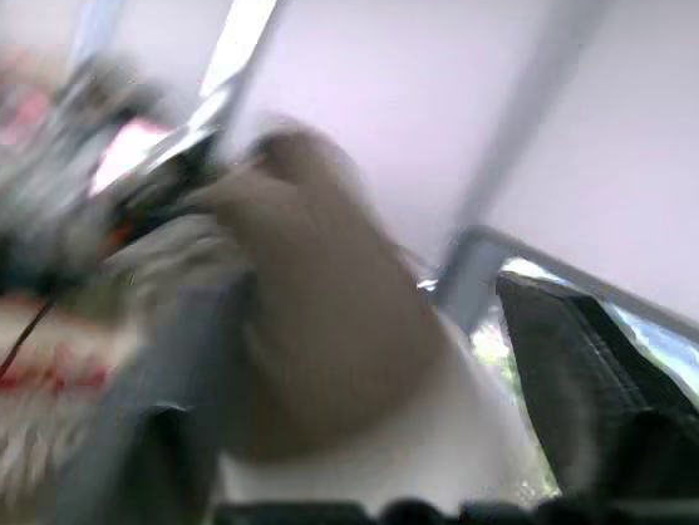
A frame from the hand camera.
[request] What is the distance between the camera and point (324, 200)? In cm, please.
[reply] It's 14.3 centimeters away.
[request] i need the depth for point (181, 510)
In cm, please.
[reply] Somewhere near 7.6 centimeters.
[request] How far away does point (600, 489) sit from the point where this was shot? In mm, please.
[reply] Point (600, 489) sits about 72 millimeters away.
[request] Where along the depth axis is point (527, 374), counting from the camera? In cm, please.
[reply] It's roughly 8.7 centimeters from the lens.
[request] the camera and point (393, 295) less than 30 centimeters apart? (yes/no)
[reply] Yes
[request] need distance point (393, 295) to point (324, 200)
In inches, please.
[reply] They're about 1.4 inches apart.
